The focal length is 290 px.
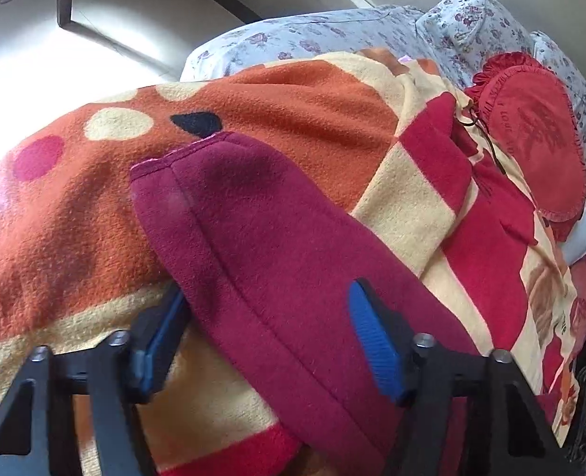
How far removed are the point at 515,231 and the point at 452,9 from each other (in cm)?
63.9

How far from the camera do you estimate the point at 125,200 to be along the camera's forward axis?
105 mm

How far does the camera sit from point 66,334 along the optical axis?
78 millimetres

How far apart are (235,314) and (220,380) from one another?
27 mm

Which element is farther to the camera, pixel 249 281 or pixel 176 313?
pixel 249 281

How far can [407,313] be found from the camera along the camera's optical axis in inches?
5.41

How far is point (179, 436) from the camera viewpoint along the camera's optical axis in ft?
0.266

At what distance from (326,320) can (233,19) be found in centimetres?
145.6

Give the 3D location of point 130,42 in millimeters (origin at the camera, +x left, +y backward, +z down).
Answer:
(605, -775, -729)

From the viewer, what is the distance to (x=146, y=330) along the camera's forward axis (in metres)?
0.077

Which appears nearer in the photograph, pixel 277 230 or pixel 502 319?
pixel 277 230

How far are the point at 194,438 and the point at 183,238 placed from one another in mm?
77

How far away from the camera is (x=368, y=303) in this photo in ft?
0.321

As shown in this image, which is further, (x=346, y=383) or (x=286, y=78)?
(x=286, y=78)

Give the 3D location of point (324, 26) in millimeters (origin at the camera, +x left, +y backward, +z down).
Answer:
(-49, -315, -285)

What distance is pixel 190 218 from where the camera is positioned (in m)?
0.108

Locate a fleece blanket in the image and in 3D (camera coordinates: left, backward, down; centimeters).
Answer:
(37, 245), at (9.7, -7.9, 0.5)

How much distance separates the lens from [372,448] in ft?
0.323
